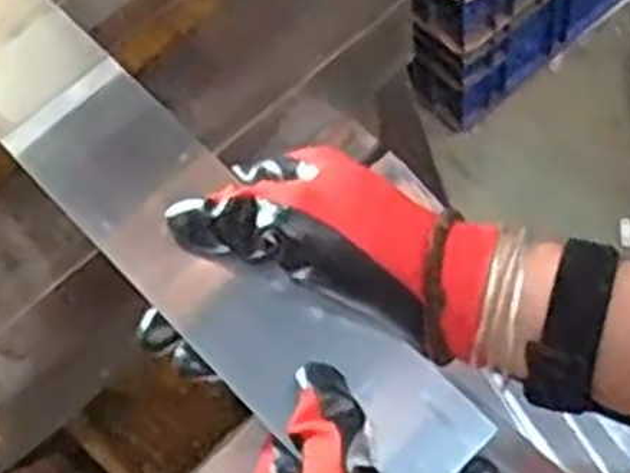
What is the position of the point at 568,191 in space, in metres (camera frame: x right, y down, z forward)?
(0.300, -0.052, 1.231)

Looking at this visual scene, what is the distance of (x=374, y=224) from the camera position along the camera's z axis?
1.335 ft

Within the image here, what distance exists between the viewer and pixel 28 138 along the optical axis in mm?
475

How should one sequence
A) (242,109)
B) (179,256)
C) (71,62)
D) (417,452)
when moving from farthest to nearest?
(242,109) → (71,62) → (179,256) → (417,452)

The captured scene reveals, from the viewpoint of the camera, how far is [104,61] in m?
0.487

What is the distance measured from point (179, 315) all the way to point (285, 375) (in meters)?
0.052

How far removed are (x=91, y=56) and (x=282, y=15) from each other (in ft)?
0.435

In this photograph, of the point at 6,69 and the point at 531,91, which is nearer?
the point at 6,69

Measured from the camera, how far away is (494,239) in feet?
1.311

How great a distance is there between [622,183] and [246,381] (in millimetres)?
903

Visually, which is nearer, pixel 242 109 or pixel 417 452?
pixel 417 452

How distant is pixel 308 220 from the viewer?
0.404 metres

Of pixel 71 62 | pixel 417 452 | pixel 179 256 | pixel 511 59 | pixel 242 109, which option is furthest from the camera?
pixel 511 59

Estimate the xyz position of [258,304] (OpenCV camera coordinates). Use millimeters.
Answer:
(-23, 27, 435)

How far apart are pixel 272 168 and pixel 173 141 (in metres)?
0.049

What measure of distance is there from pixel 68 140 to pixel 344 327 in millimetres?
151

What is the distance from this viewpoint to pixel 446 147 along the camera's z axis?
4.179 feet

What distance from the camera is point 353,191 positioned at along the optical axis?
41.8cm

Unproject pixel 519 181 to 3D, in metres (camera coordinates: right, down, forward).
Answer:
(0.244, -0.065, 1.246)

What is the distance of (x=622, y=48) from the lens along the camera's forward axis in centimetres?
129.0

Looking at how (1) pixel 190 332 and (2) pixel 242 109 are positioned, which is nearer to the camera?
(1) pixel 190 332

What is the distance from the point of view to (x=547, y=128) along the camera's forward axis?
4.118ft

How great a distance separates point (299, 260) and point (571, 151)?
89.3cm
